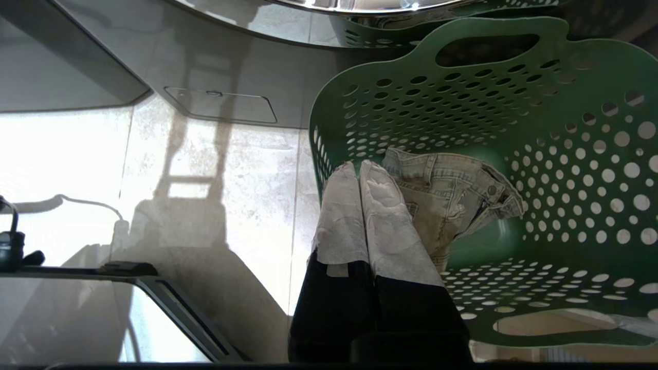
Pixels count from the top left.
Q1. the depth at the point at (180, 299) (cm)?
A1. Roughly 40.8 cm.

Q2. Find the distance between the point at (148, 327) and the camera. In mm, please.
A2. Roughly 354 mm.

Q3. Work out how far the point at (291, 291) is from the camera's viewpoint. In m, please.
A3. Roughly 0.596 m.

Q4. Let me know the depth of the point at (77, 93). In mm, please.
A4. Roughly 584 mm.

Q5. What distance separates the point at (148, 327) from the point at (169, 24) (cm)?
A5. Roughly 32.2 cm.

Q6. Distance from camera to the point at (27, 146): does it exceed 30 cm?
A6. Yes.

